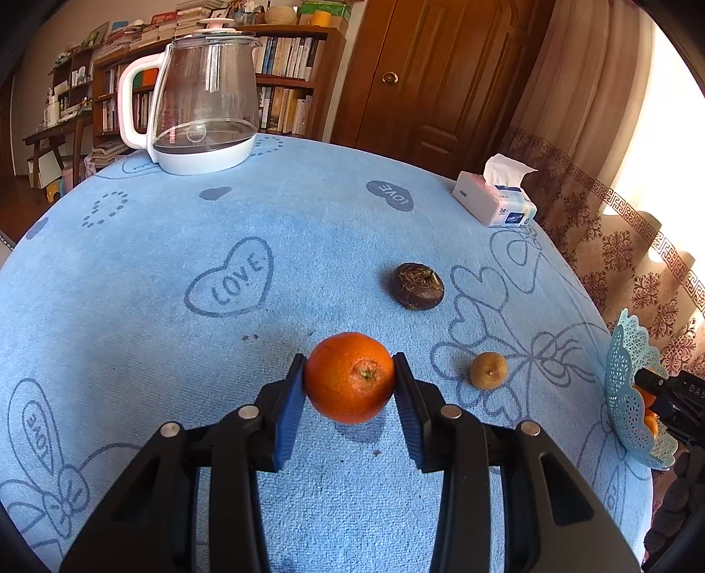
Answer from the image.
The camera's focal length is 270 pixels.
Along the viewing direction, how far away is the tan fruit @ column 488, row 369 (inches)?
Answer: 6.1 in
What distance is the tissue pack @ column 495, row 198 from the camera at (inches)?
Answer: 12.7 in
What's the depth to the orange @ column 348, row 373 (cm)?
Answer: 9.8 cm
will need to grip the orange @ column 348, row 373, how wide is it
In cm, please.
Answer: 3.7 cm
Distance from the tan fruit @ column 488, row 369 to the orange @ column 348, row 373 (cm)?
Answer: 11.0 cm
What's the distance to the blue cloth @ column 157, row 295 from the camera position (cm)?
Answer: 15.3 cm
